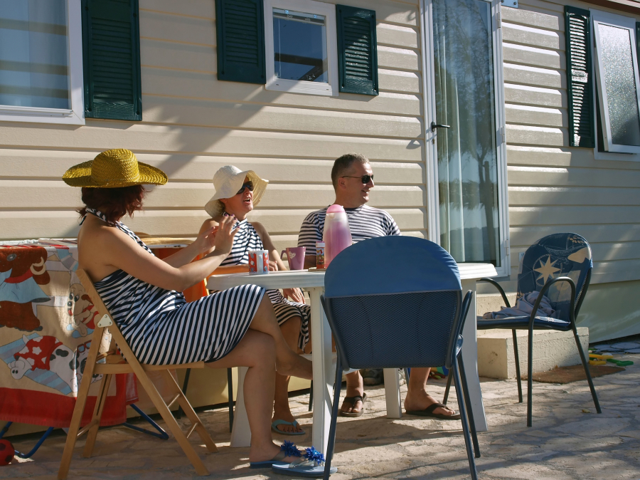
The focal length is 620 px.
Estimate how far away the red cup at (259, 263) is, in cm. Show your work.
Edge pixels: (258, 249), (258, 274)
Actual size ≈ 10.2 cm
Size in pixels = 274 - 249 = 25 px
Distance from the camera = focal length × actual size / size in pixels = 620 × 10.2 / 25 = 253.0 cm
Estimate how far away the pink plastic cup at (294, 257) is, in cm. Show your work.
Edge pixels: (280, 257), (304, 257)
Actual size ≈ 11.1 cm
Size in pixels = 304 - 280 = 24 px
Distance from the camera = focal length × actual size / size in pixels = 620 × 11.1 / 24 = 286.8 cm
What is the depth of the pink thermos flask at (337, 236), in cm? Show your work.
Edge pixels: (337, 204), (325, 268)
Actual size ≈ 28.5 cm
Size in pixels = √((337 - 325)² + (268 - 204)²) = 65 px
Distance from the camera = focal length × actual size / size in pixels = 620 × 28.5 / 65 = 271.8 cm
